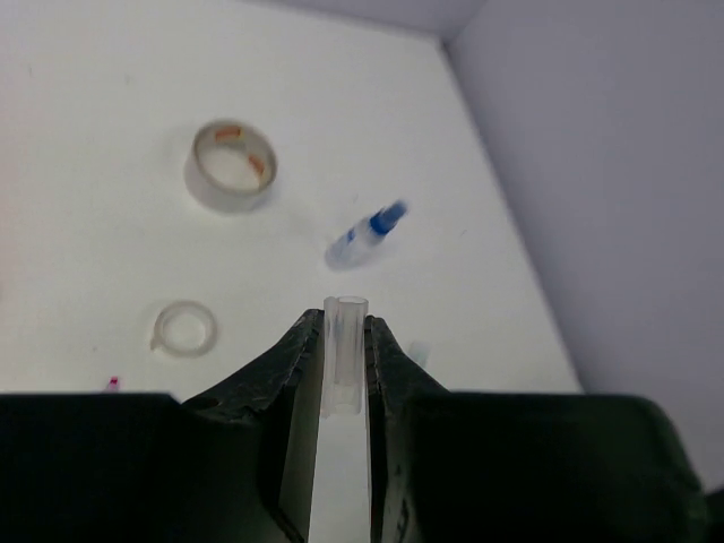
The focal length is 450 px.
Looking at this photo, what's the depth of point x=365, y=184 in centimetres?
57.5 cm.
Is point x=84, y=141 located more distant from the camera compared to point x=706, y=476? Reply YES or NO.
NO.
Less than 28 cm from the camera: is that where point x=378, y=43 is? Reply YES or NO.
NO.
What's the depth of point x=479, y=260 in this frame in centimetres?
63.7 cm.
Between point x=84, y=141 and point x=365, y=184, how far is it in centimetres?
31.1 cm.
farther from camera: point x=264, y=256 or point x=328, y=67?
Point x=328, y=67.
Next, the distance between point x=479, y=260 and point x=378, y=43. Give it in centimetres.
37.2 cm.
